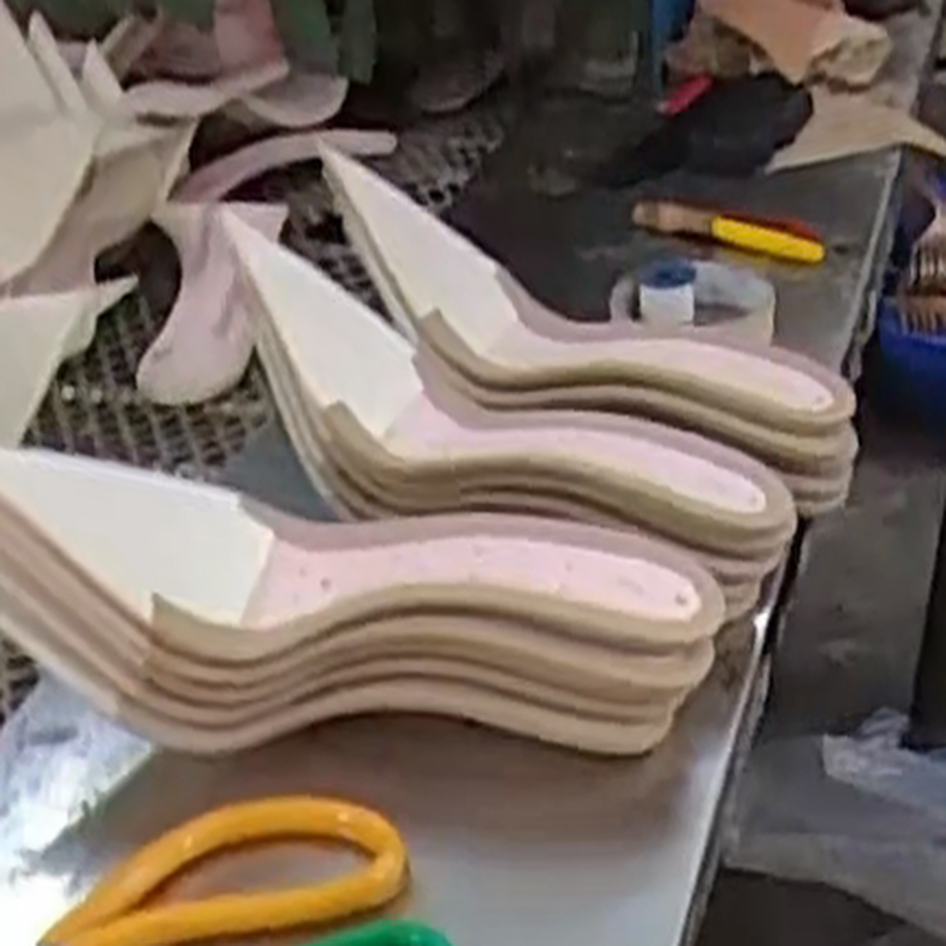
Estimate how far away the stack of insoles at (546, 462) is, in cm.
59.1
